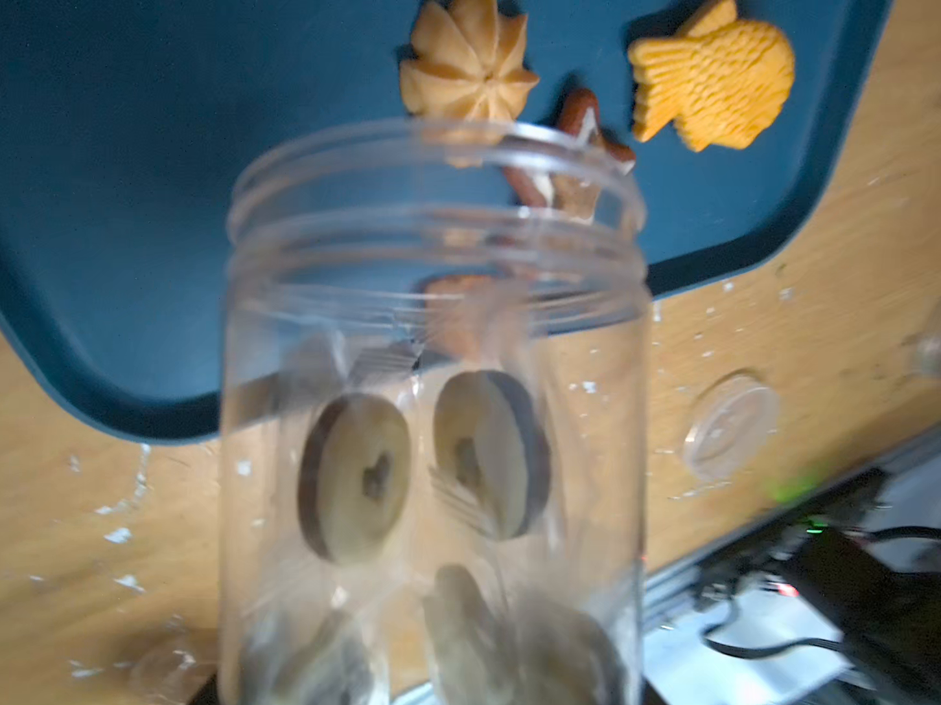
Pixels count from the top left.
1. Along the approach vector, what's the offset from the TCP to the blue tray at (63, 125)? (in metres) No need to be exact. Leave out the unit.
0.06
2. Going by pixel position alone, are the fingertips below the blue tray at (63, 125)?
yes
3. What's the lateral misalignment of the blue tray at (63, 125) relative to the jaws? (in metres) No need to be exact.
0.09 to the left
